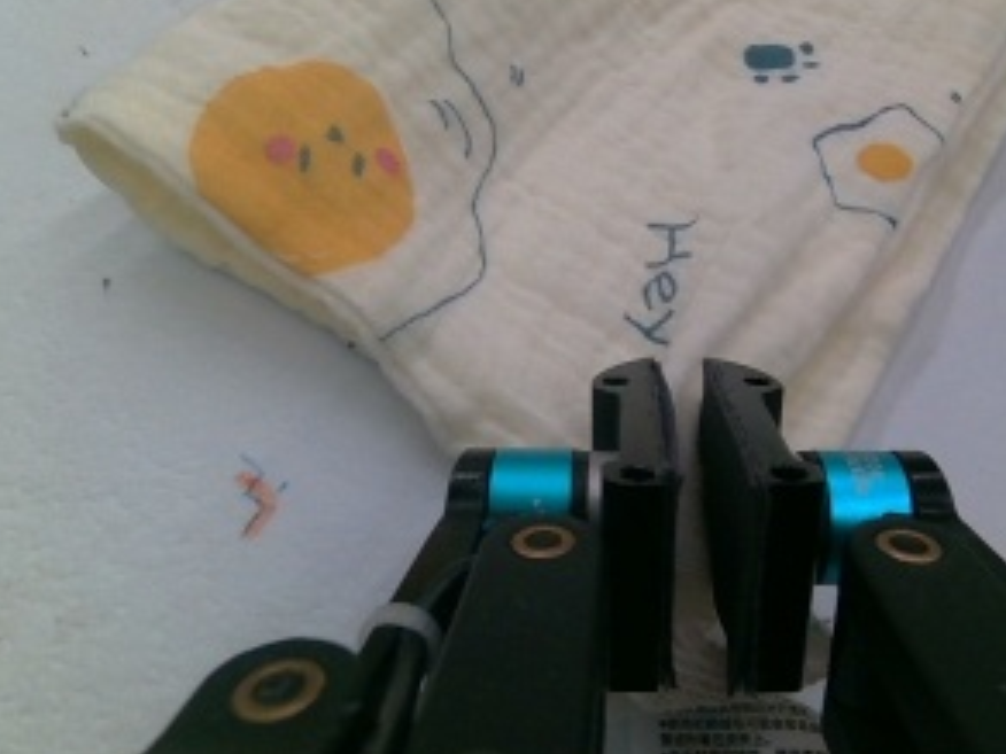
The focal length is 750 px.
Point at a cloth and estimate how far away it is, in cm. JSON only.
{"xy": [552, 173], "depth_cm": 12.9}
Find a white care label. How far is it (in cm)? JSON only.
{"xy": [742, 748], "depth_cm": 8.3}
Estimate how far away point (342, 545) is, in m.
0.11
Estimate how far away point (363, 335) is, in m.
0.10
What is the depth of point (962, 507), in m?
0.12
